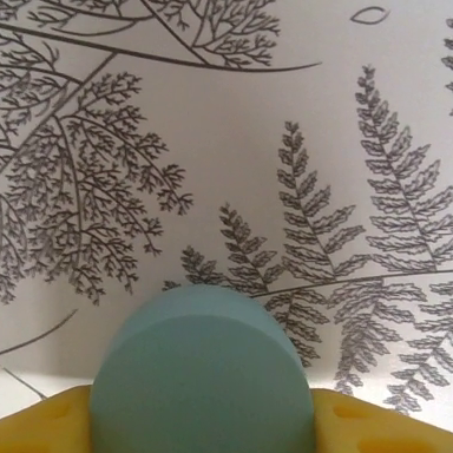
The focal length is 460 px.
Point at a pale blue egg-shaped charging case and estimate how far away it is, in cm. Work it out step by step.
Position in the image: (203, 411)
Endpoints: (90, 405), (312, 405)
Size in pixels = 312 - 90 = 222 px
True size ≈ 3.7 cm
Depth = focal length × true size / size in pixels = 460 × 3.7 / 222 = 7.7 cm
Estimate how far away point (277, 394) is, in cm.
7.5
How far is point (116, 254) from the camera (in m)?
0.099
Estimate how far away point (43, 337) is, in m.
0.103
